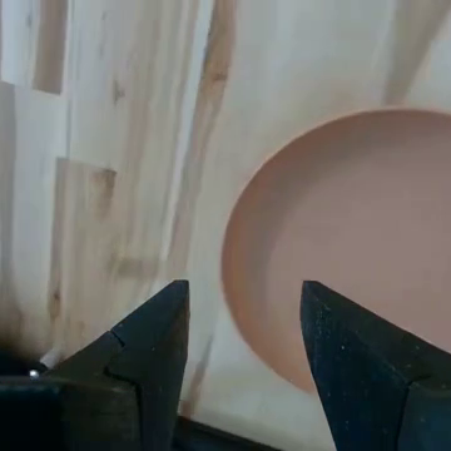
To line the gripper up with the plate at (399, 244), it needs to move 10 centimetres to the right.
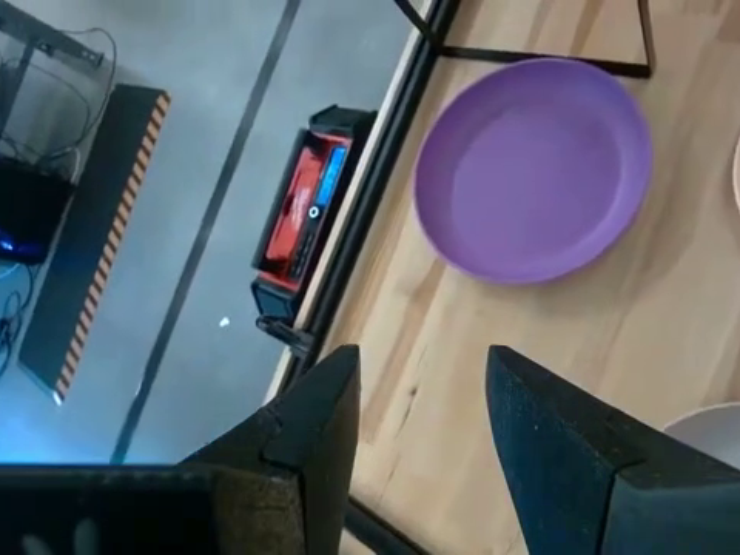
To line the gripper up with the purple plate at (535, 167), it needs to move 12 centimetres to the right.
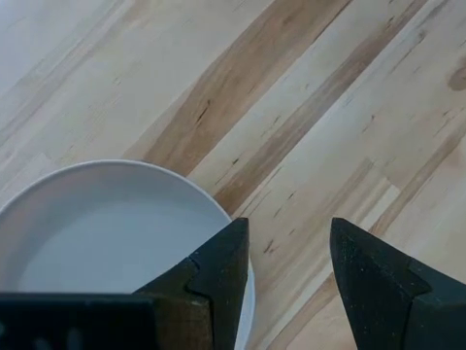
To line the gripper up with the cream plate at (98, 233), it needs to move 13 centimetres to the left.
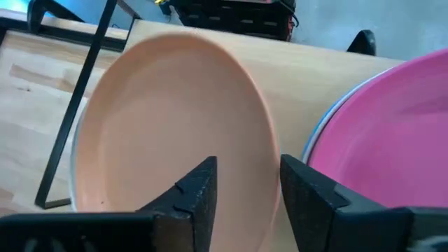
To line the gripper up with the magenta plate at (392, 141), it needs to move 10 centimetres to the right.
